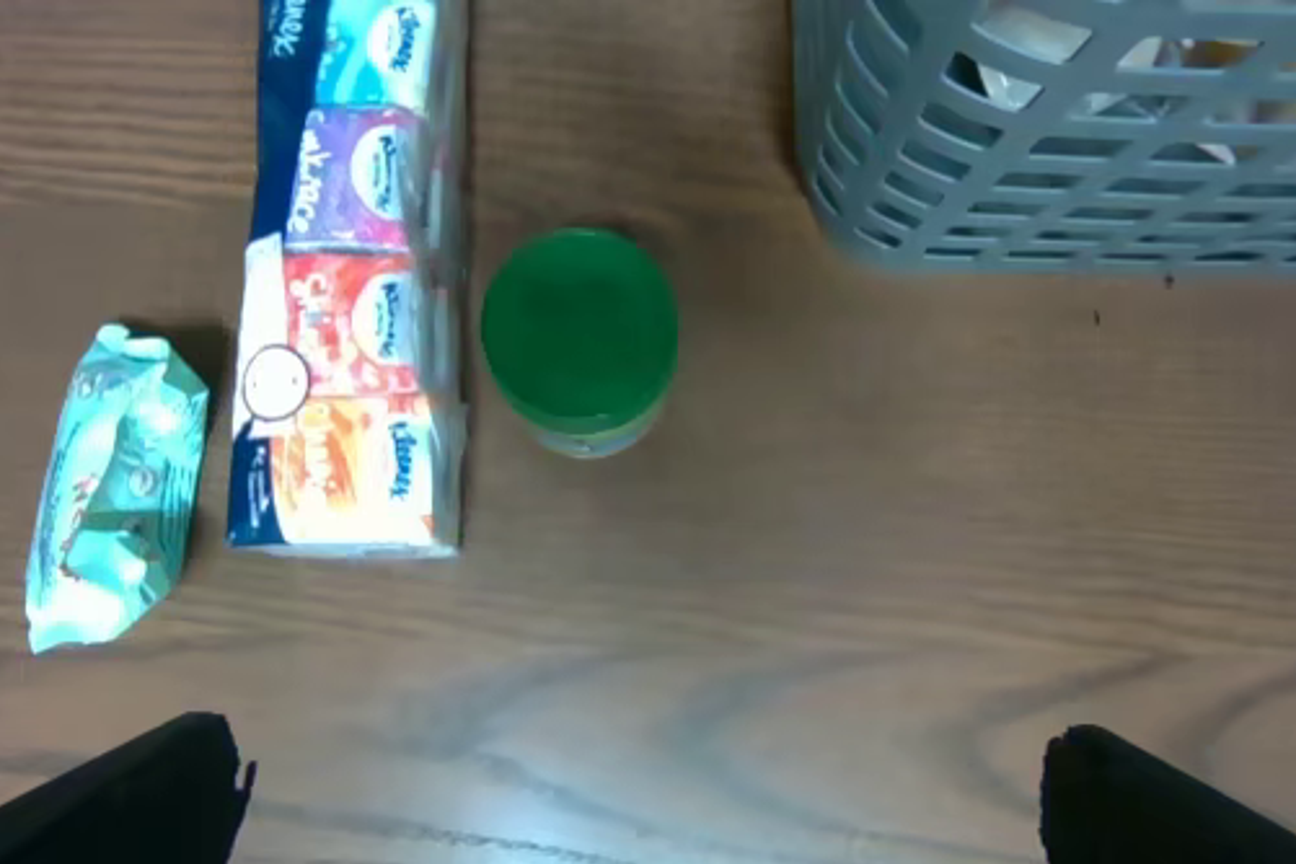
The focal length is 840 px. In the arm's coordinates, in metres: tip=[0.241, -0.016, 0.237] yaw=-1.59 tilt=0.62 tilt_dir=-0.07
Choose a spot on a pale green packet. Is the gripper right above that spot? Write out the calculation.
Pale green packet: pixel (115, 487)
Going straight down, the gripper lands at: (617, 651)
Error right in the picture ≈ -0.186 m
Error up in the picture ≈ 0.059 m
Picture right, in the arm's axes = (cos(yaw), sin(yaw)) = (cos(-1.59), sin(-1.59)) = (-0.019, -1.000)
Picture up, in the arm's axes = (-sin(yaw), cos(yaw)) = (1.000, -0.019)
Move = error right * picture right + error up * picture up = -0.186 * (-0.019, -1.000) + 0.059 * (1.000, -0.019) = (0.063, 0.185) m
Target = tip + move = (0.241, -0.016) + (0.063, 0.185) = (0.304, 0.169) m
Length of the move = sqrt(0.063^2 + 0.185^2) = 0.195 m
Lined up (within 0.02 m)? 0.195 >= 0.02, so no
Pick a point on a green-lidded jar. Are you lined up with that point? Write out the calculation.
Green-lidded jar: pixel (580, 329)
Going straight down, the gripper lands at: (617, 651)
Error right in the picture ≈ -0.013 m
Error up in the picture ≈ 0.107 m
Picture right, in the arm's axes = (cos(yaw), sin(yaw)) = (cos(-1.59), sin(-1.59)) = (-0.019, -1.000)
Picture up, in the arm's axes = (-sin(yaw), cos(yaw)) = (1.000, -0.019)
Move = error right * picture right + error up * picture up = -0.013 * (-0.019, -1.000) + 0.107 * (1.000, -0.019) = (0.107, 0.011) m
Target = tip + move = (0.241, -0.016) + (0.107, 0.011) = (0.348, -0.005) m
Length of the move = sqrt(0.107^2 + 0.011^2) = 0.108 m
Lined up (within 0.02 m)? 0.108 >= 0.02, so no
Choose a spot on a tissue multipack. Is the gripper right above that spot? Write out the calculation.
Tissue multipack: pixel (353, 285)
Going straight down, the gripper lands at: (617, 651)
Error right in the picture ≈ -0.097 m
Error up in the picture ≈ 0.130 m
Picture right, in the arm's axes = (cos(yaw), sin(yaw)) = (cos(-1.59), sin(-1.59)) = (-0.019, -1.000)
Picture up, in the arm's axes = (-sin(yaw), cos(yaw)) = (1.000, -0.019)
Move = error right * picture right + error up * picture up = -0.097 * (-0.019, -1.000) + 0.130 * (1.000, -0.019) = (0.132, 0.095) m
Target = tip + move = (0.241, -0.016) + (0.132, 0.095) = (0.373, 0.079) m
Length of the move = sqrt(0.132^2 + 0.095^2) = 0.163 m
Lined up (within 0.02 m)? 0.163 >= 0.02, so no
